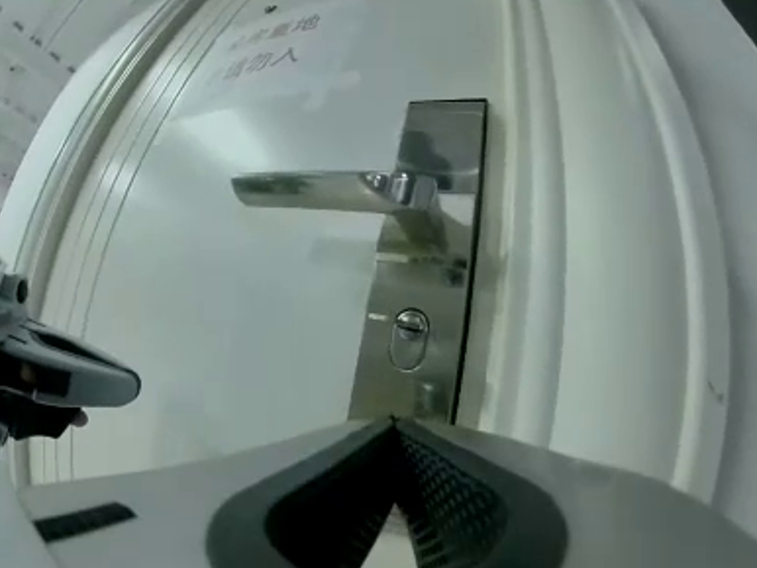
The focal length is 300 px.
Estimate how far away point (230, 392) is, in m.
0.222
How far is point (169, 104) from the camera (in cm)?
40.0
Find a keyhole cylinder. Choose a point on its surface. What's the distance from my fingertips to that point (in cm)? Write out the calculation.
Where the fingertips would meet: pixel (377, 420), depth: about 10.7 cm
Keyhole cylinder: pixel (410, 337), depth: about 19.1 cm
Ahead = object depth - fingertip depth = 19.1 - 10.7 = 8.4 cm
Right of the fingertips: about 1.7 cm
Down from the fingertips: about -1.6 cm
Straight-line distance = sqrt(ahead^2 + right^2 + down^2) = sqrt(8.4^2 + 1.7^2 + (-1.6)^2) = 8.7 cm
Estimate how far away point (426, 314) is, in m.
0.192
